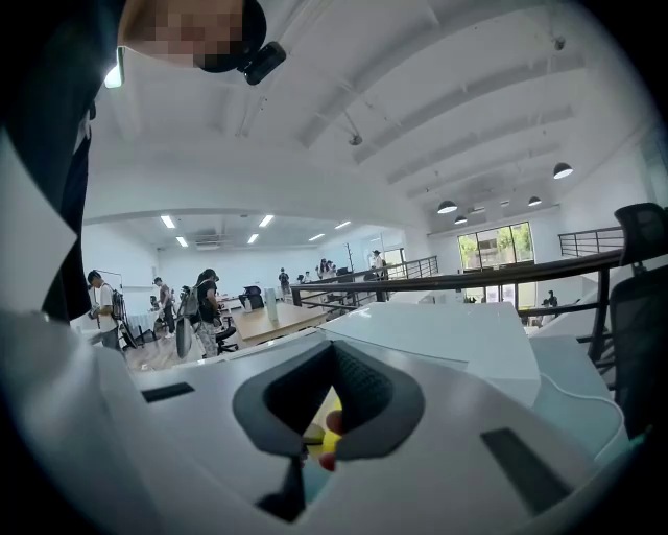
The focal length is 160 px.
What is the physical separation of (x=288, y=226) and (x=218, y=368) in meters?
5.077

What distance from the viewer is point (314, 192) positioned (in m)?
2.867

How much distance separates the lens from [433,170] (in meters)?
3.831

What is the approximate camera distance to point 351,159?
352.9 cm

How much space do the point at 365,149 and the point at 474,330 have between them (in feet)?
13.861

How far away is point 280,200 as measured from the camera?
7.855ft

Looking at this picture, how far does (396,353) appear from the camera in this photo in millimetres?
246

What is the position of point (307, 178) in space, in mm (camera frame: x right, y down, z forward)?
(-532, -1678, 2801)

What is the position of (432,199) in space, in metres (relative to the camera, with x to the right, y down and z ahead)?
(3.799, -2.559, 5.293)

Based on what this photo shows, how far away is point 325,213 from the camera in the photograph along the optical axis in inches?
116.49

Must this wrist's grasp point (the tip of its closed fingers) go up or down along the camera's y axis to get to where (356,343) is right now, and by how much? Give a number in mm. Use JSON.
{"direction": "down", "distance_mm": 114}

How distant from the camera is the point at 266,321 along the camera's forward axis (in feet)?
4.764

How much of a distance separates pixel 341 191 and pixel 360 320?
341.9 cm

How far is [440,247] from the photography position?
203.88 inches

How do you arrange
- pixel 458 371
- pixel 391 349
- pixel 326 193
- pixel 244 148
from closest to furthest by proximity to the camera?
pixel 458 371 → pixel 391 349 → pixel 244 148 → pixel 326 193

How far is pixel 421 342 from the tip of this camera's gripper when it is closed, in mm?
227

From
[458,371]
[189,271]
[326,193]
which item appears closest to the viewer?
[458,371]

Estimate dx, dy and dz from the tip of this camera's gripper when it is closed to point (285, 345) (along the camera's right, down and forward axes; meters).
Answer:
(-0.108, 0.134, 0.228)

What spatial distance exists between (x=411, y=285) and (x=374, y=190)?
396.3cm

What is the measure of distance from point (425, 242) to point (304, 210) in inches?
203.26

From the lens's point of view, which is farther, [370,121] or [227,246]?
[227,246]

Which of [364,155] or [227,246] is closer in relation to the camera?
[364,155]

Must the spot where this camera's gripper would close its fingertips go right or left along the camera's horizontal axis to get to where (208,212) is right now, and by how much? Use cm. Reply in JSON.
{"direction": "left", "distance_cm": 173.6}

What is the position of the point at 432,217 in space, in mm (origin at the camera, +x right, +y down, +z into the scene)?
(3903, -1878, 5570)

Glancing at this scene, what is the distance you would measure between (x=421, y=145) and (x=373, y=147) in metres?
1.264

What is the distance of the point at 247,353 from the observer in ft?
0.946

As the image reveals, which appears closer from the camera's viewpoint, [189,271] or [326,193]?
[326,193]
